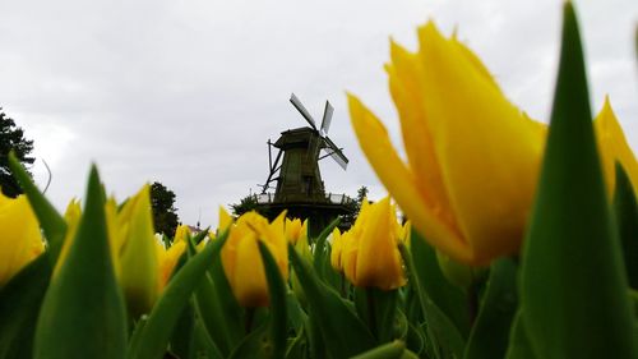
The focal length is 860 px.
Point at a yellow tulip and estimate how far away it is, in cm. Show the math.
Position in the image: (456, 151)
Edge pixels: (420, 28), (497, 256)
Size in pixels = √((497 - 420)² + (256 - 28)²) = 241 px
Physical size ≈ 7.3 cm
Depth = focal length · physical size / size in pixels = 860 · 7.3 / 241 = 26.0 cm
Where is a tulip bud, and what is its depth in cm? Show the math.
Position in the image: (139, 254)
Edge pixels: (139, 314), (142, 188)
Size in pixels = √((142 - 139)² + (314 - 188)²) = 126 px
Physical size ≈ 5.1 cm
Depth = focal length · physical size / size in pixels = 860 · 5.1 / 126 = 34.8 cm
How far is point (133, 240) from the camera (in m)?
0.343
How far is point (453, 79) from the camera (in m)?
0.261
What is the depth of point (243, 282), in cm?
40.6
